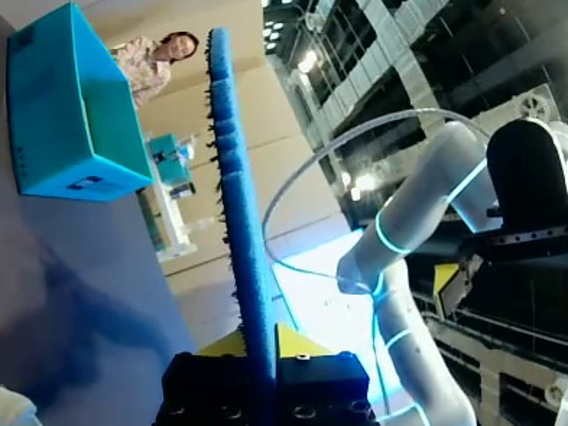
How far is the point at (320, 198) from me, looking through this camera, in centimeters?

247.6 centimeters.

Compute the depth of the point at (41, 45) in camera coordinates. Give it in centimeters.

31.2 centimeters.

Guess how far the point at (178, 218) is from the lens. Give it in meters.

1.974 meters.

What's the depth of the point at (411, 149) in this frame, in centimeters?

471.5 centimeters.

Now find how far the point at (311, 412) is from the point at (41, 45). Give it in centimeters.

55.7 centimeters.

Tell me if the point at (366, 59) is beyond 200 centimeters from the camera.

Yes.

